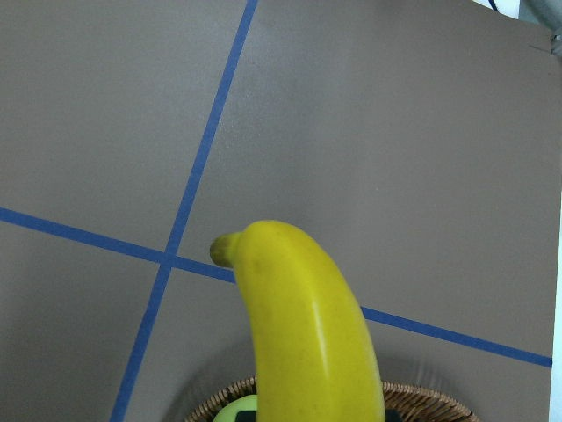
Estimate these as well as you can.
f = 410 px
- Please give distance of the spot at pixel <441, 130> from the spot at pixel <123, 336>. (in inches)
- 14.9 in
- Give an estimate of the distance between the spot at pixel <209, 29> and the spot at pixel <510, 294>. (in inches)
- 16.3 in
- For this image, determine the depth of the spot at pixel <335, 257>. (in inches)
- 15.2 in
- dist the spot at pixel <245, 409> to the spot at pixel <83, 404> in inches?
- 5.1 in
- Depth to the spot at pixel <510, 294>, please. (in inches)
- 16.7 in
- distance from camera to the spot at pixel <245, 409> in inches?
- 11.6 in
